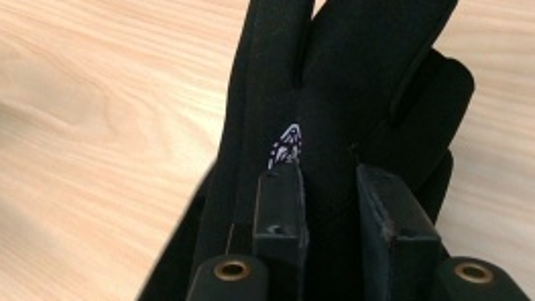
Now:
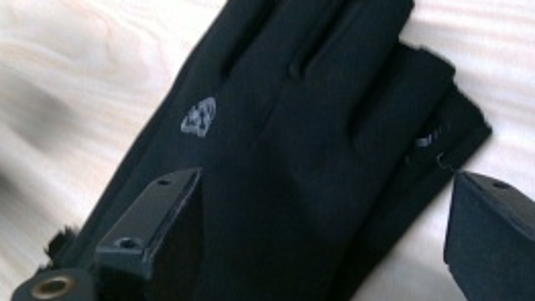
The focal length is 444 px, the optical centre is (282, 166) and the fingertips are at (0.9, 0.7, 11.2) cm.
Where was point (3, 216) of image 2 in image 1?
[7, 277]
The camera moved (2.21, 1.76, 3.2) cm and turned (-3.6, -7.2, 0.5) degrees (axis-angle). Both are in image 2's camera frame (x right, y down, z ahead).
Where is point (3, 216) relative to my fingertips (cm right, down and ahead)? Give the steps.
In image 1: (7, 277)
Lens distortion: small
With the camera's turn undone = (7, 277) rotated by (3.6, 7.2, -0.5) degrees = (83, 244)
Parallax in x = 83 - 3 = 80 px
Pixels from centre = 83 - 282 = -199 px
Depth = (focal length × move right - pixels from centre × move ahead) / parallax = (444 × 2.21 - (-199) × 3.2) / 80 = (981.24 - (-636.8)) / 80 = 1618.04 / 80 = 20.2 cm
Right of the camera = (x - centre x) × depth / focal length = (3 - 282) × 20.2 / 444 = -12.7 cm
Down from the camera = (y - centre y) × depth / focal length = (216 - 166) × 20.2 / 444 = 2.3 cm
From the fingertips = (right, down, depth) - fingertips = (-12.7, 2.3, 20.2) - (0.9, 0.7, 11.2) = (-13.6, 1.6, 9.0) cm
If I closed now, would that point be between the fingertips? no
